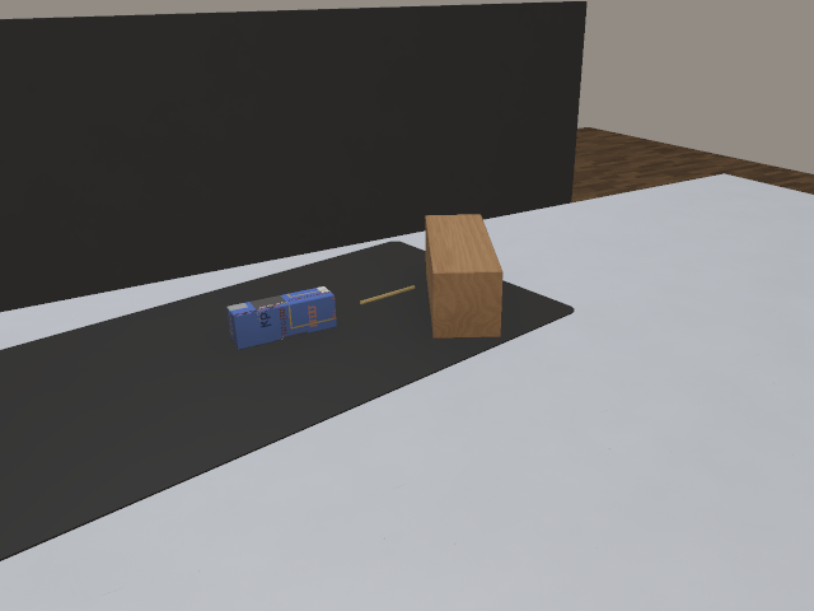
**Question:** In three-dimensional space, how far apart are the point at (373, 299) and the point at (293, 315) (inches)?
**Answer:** Around 3.7 in

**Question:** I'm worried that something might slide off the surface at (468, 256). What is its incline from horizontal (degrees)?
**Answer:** Around 0 degrees

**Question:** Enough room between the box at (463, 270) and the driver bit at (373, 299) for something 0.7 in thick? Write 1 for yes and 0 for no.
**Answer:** 0

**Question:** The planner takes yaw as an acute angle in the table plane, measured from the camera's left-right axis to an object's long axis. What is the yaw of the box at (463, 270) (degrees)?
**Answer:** Around 89 degrees

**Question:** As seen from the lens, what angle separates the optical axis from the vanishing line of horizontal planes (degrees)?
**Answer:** Around 24 degrees

